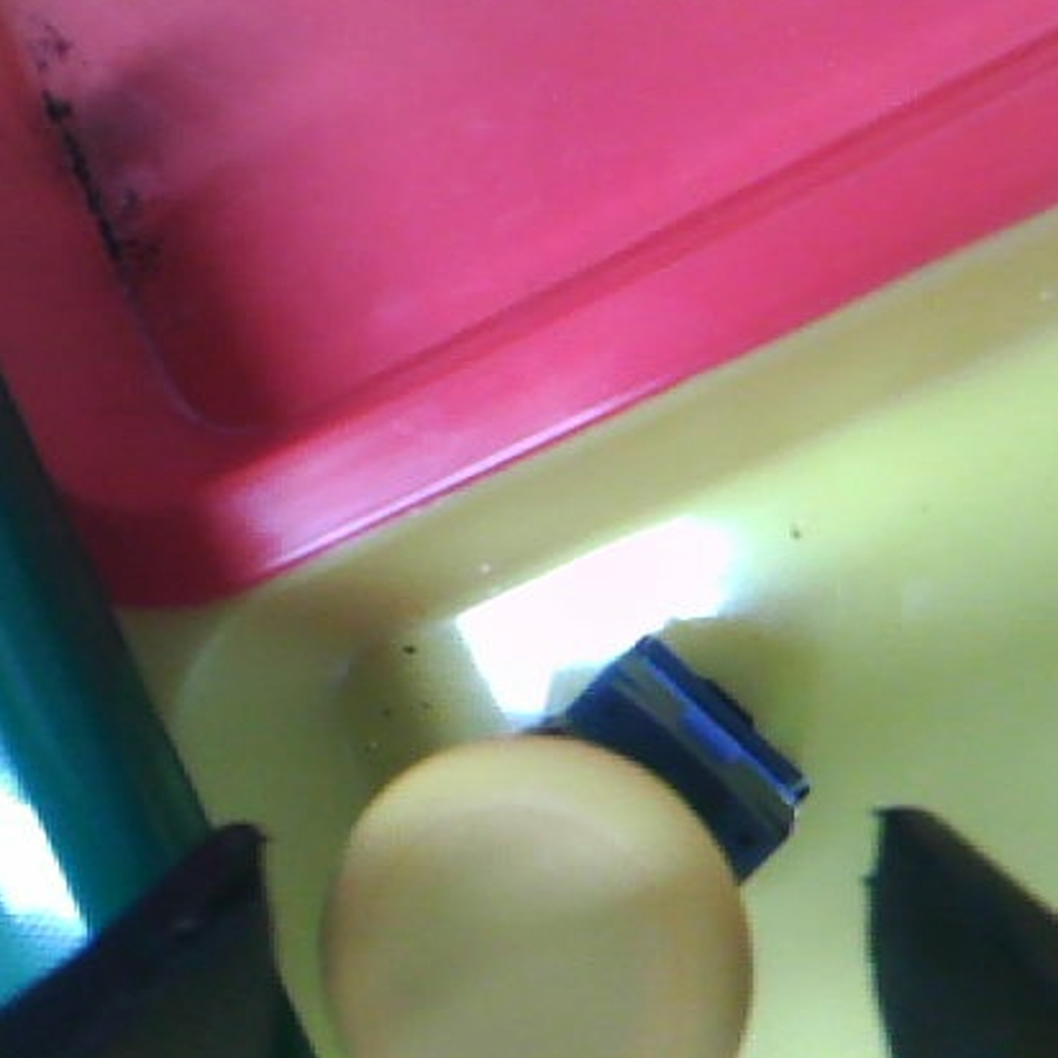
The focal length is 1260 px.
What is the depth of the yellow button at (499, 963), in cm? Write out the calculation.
Actual size ≈ 3.7 cm
Edges: (326, 963), (749, 963)
Size in the image = 749 - 326 = 423 px
Depth = focal length * actual size / size in the image = 1260 * 3.7 / 423 = 11.0 cm
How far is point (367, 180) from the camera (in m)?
0.19
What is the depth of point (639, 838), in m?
0.10
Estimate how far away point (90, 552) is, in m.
0.15
